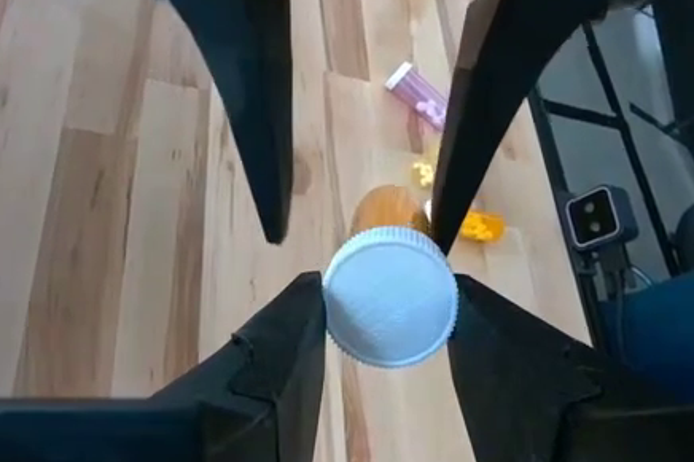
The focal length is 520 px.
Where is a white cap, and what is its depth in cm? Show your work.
Pixel: (387, 279)
Opposite edges: (390, 227), (390, 367)
Size in the image = 367 - 227 = 140 px
Real size: about 2.7 cm
Depth = focal length * real size / size in the image = 520 * 2.7 / 140 = 10.0 cm
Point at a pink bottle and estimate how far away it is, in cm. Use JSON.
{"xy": [409, 86], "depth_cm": 44.0}
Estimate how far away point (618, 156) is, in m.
2.098
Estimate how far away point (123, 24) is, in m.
0.361
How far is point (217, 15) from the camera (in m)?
0.112
